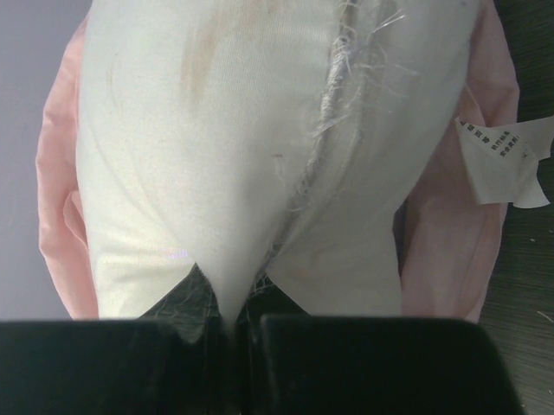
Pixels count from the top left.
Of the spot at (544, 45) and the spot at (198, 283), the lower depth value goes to the spot at (198, 283).
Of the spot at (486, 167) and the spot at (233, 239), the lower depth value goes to the spot at (233, 239).
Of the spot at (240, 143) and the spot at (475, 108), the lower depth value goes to the spot at (240, 143).
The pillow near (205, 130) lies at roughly 0.121m from the camera.
